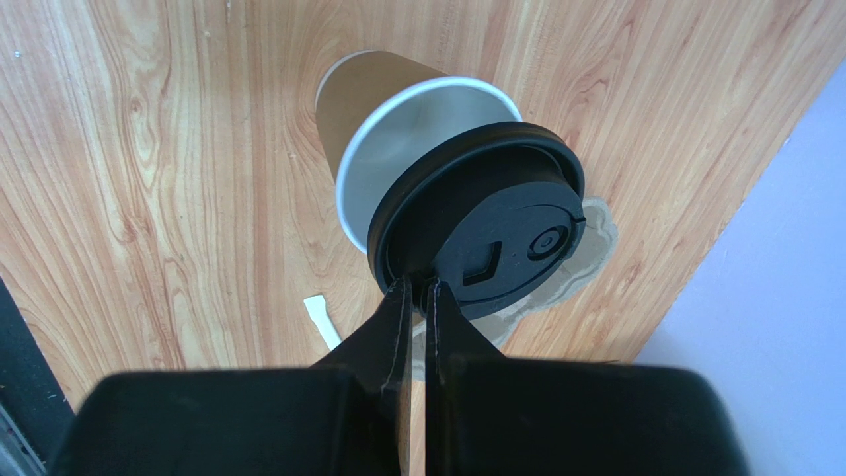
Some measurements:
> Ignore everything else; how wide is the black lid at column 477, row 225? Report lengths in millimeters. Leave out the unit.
74
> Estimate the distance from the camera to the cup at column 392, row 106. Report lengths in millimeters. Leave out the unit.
148
